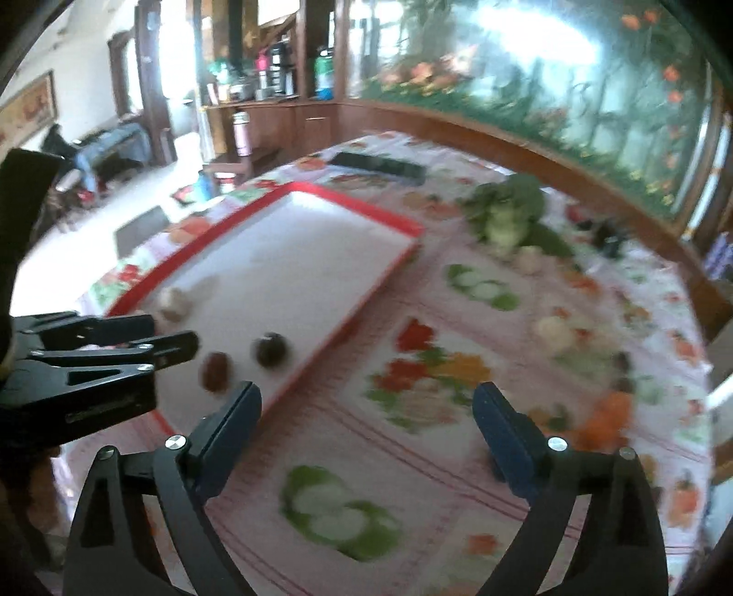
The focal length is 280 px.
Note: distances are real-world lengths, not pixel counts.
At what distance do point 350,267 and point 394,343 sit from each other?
9.6cm

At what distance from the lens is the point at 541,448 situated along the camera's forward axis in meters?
0.07

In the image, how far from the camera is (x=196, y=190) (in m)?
1.47

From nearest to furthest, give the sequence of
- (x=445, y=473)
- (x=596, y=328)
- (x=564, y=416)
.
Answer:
(x=445, y=473) → (x=564, y=416) → (x=596, y=328)

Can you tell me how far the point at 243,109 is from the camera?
48.23 inches

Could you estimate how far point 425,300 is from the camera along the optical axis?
0.859 ft

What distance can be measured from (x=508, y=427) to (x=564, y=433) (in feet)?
0.54

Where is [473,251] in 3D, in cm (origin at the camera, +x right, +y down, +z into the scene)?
(13.0, -6.5, 31.4)

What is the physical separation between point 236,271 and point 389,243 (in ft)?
0.56

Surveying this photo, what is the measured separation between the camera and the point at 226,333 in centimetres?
22.3

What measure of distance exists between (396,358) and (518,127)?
3.996ft

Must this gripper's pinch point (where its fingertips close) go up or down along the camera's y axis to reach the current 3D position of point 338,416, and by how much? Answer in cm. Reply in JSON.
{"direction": "down", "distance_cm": 4.1}

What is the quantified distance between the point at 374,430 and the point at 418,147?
0.57 meters

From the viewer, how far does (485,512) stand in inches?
5.54

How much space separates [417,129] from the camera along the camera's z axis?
1.08m

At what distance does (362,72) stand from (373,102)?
0.20 m

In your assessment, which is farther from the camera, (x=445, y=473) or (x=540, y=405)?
(x=540, y=405)

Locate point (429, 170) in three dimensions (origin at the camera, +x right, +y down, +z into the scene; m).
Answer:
(0.119, -0.249, 0.467)

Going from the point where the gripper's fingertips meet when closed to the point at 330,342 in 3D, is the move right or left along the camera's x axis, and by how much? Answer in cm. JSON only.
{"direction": "left", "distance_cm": 2.5}

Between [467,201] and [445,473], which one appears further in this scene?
[467,201]

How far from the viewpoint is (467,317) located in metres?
0.25

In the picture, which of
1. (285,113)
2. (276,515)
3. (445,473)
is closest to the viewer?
(276,515)

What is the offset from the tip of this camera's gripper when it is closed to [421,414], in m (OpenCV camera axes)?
(0.040, 0.042, 0.061)

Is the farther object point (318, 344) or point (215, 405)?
point (318, 344)

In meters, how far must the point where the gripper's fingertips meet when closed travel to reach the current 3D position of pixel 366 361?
0.09

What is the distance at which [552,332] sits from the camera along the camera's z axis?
0.21m

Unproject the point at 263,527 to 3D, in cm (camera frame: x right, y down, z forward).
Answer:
(-6.4, 14.1, 13.0)
